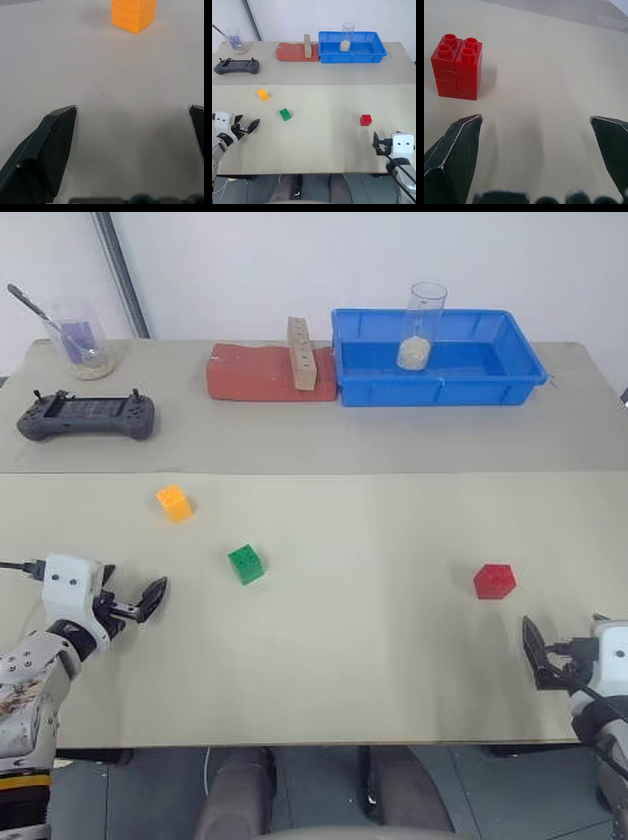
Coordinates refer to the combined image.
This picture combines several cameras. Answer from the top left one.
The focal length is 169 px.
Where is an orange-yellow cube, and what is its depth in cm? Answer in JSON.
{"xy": [134, 15], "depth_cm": 15.1}
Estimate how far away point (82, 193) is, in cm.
7.7
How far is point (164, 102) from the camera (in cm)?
10.8
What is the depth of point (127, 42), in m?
0.15
